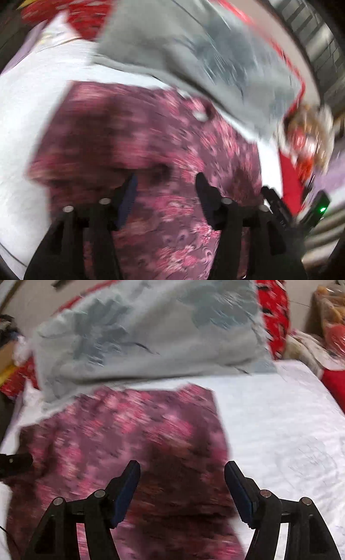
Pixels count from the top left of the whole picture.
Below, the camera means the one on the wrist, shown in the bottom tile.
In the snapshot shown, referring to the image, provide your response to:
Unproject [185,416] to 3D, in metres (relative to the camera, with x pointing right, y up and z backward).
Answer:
(0.017, 0.004, -0.201)

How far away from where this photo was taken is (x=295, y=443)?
14.9 cm

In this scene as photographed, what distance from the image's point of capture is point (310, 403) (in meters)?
0.183

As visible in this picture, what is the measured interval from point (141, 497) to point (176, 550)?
0.067 meters

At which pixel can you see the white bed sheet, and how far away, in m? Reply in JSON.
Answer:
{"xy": [291, 438], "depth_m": 0.156}

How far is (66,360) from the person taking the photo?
279 millimetres

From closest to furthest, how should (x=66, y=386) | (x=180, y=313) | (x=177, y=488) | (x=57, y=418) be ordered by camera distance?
(x=177, y=488)
(x=180, y=313)
(x=57, y=418)
(x=66, y=386)

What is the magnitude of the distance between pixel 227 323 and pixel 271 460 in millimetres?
231

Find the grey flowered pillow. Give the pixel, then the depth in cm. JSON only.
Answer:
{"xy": [147, 325], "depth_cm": 23.8}

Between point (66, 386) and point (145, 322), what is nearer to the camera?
point (145, 322)

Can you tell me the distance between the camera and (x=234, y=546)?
94mm

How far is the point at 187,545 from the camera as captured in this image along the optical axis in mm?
104

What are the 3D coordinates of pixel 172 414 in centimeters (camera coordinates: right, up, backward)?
(-0.1, 0.7, -21.1)

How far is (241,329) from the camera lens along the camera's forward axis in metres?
0.224

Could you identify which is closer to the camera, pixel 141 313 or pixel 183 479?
pixel 183 479

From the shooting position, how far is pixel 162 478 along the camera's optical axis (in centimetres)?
15.7

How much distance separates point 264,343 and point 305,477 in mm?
253

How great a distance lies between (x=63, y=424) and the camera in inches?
9.69

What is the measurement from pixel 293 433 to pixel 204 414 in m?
0.127

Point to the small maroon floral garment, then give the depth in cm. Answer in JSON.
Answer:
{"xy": [127, 451], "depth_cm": 19.3}
